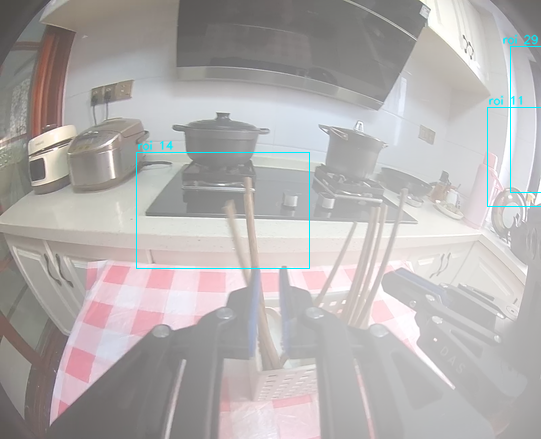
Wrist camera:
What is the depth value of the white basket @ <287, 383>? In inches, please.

6 in.

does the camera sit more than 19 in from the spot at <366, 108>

Yes.

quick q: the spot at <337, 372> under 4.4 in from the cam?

Yes.

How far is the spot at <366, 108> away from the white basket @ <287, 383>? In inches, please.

45 in.

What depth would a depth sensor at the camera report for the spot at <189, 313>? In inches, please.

13 in.

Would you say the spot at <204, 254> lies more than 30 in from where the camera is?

No.

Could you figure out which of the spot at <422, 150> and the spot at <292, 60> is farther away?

The spot at <422, 150>.

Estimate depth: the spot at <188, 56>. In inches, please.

21 in.

